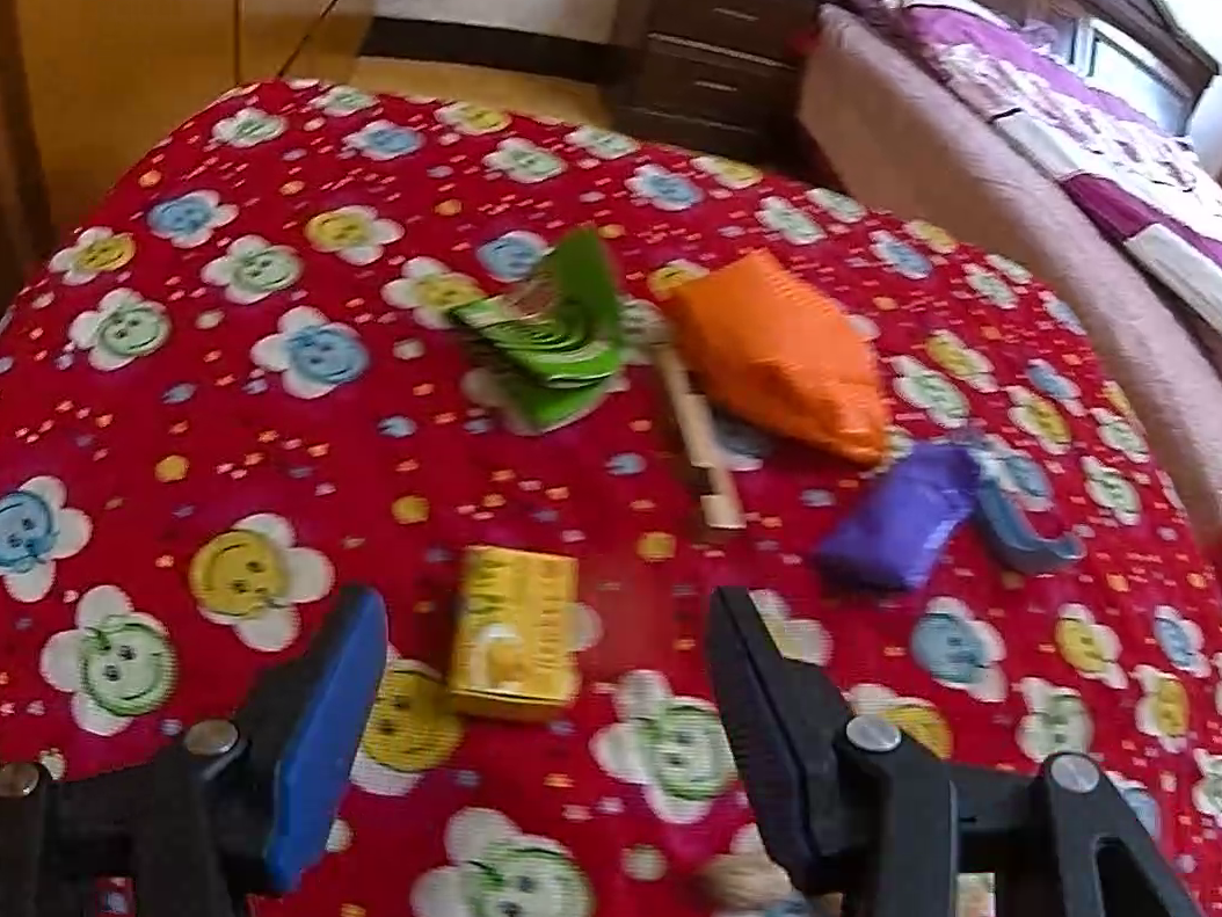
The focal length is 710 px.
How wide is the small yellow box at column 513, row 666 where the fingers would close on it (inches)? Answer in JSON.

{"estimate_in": 1.0}

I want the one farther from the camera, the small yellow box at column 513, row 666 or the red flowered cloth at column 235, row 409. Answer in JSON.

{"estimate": "red flowered cloth"}

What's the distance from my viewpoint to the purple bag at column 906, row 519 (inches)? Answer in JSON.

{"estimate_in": 8.1}

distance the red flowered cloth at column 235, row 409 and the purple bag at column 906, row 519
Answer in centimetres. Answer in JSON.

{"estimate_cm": 21.6}

